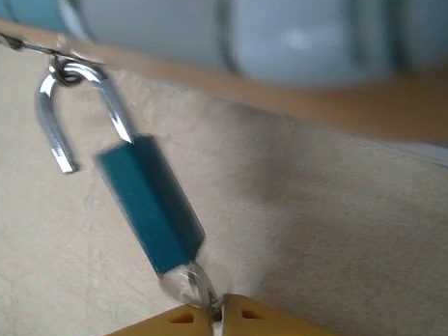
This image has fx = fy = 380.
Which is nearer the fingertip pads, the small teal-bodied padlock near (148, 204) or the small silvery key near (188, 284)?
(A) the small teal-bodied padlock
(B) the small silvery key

(B)

